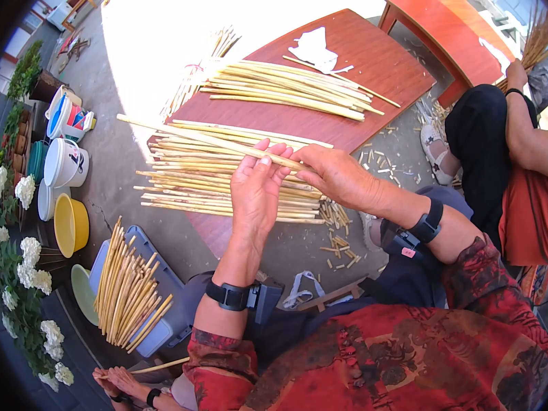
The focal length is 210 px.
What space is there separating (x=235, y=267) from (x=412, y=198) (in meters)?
0.253

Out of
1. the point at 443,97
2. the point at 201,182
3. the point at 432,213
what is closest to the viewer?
the point at 432,213

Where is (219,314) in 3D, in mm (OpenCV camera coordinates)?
(-77, 149, 255)

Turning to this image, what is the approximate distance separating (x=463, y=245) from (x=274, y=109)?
0.528 meters

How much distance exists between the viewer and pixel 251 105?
53.4cm

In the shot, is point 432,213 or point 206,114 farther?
point 206,114

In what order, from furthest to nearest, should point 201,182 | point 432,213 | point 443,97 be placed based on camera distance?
point 443,97 → point 201,182 → point 432,213

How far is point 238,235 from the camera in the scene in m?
0.269

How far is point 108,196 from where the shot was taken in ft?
2.797

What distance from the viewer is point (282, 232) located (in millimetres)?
716

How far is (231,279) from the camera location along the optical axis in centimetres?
26.6

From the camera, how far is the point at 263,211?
27.8 centimetres

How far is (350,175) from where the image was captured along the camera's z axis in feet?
0.817

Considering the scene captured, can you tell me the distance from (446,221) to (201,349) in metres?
0.382

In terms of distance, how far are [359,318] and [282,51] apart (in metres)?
0.706

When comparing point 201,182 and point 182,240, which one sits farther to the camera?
point 182,240

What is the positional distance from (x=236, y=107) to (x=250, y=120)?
0.198ft

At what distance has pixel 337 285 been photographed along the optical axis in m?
0.684

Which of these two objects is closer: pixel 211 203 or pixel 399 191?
pixel 399 191

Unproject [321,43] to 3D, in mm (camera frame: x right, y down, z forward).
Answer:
(138, -510, 504)

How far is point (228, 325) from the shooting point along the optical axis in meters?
0.251

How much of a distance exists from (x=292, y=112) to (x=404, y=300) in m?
0.523

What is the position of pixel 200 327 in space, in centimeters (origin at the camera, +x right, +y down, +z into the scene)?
(-10.9, 17.5, 25.6)
